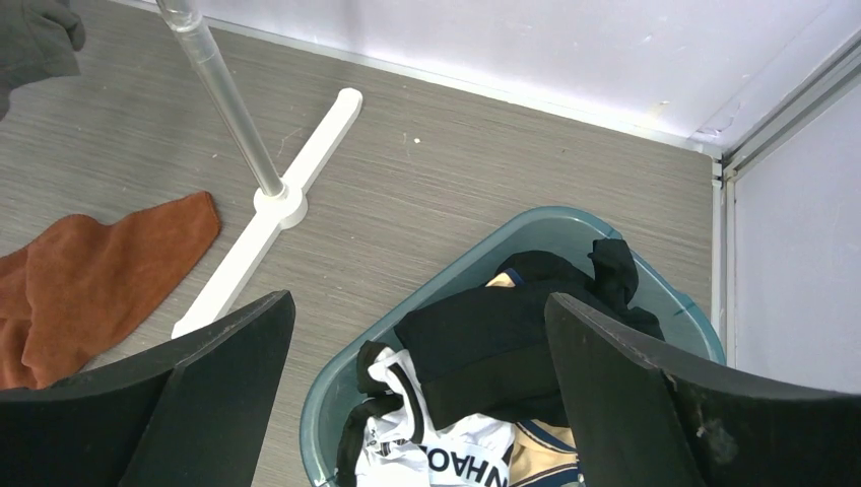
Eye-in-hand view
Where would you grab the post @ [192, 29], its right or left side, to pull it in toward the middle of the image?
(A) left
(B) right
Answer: B
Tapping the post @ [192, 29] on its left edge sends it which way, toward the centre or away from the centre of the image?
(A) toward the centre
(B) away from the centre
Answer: A
